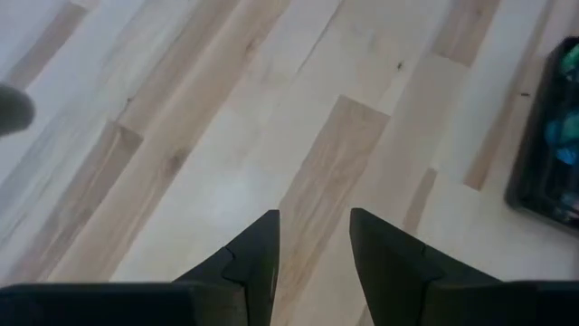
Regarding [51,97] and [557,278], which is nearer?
[557,278]

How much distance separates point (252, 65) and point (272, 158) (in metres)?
0.090

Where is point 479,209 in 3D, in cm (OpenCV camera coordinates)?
(14.4, 3.4, 22.3)

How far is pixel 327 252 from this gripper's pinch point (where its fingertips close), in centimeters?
12.1

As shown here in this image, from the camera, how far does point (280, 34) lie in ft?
0.896

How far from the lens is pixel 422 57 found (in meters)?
0.260

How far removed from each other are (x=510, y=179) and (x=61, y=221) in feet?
1.189

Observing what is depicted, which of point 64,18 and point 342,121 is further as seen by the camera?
point 64,18

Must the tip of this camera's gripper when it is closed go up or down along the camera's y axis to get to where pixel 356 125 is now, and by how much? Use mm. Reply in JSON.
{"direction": "up", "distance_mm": 53}

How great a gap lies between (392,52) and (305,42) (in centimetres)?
7.9

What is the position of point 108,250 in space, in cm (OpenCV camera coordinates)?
(-14.4, 6.7, 22.9)

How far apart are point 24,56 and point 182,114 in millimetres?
174

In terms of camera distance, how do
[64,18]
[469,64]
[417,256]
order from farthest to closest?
[64,18] > [469,64] > [417,256]

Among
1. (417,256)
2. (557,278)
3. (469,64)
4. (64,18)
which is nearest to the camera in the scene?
(417,256)

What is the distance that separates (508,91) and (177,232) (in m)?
0.299

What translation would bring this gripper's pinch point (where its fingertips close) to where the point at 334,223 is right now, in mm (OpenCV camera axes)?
(23, 25, 117)

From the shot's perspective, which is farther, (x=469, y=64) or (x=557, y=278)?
(x=469, y=64)

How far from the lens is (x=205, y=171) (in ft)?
0.794

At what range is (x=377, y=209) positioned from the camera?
0.745 feet

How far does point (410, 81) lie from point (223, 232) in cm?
20.3

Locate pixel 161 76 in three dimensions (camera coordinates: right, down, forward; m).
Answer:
(-0.119, -0.082, 0.268)

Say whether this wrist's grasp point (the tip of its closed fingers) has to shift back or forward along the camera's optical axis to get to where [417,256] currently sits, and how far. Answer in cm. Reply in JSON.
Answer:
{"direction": "back", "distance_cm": 4.1}

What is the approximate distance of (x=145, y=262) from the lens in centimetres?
22.5

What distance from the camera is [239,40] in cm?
27.4

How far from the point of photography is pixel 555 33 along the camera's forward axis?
0.260 m

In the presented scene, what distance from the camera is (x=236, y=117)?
253mm

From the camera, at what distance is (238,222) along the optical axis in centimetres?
23.0
